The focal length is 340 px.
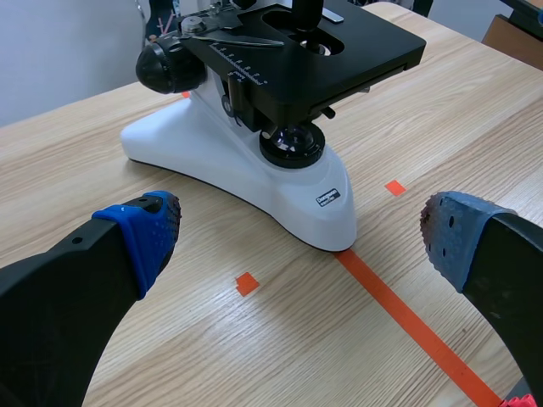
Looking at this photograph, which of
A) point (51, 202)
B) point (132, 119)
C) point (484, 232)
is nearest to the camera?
point (484, 232)

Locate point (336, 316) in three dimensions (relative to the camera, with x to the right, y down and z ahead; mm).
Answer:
(56, 97, 301)

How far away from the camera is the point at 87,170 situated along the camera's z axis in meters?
0.405

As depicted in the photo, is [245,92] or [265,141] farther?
[265,141]

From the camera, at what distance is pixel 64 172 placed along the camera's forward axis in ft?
1.316

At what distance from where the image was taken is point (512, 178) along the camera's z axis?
0.415 meters

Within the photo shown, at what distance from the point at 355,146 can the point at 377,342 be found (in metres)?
0.254

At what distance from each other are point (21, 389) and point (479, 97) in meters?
0.629

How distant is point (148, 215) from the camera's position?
0.098 metres

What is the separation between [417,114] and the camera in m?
0.490

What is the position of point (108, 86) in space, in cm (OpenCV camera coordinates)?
(-67.5, -49.9, 134.2)

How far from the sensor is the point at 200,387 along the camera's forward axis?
26.4 centimetres

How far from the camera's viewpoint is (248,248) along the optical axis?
1.124 feet

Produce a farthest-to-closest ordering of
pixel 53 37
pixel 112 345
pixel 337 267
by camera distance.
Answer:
pixel 53 37 → pixel 337 267 → pixel 112 345

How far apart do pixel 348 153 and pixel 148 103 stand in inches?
11.80

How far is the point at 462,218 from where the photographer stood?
93mm

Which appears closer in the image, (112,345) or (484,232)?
(484,232)

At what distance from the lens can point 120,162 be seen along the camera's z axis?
41.4cm

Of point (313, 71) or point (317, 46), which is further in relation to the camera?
point (317, 46)

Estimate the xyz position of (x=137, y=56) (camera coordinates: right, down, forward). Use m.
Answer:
(-0.576, -0.643, 1.387)

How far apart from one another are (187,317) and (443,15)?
2138 millimetres

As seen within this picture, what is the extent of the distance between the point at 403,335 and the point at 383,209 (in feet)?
0.465

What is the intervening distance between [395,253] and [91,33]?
1.358 metres
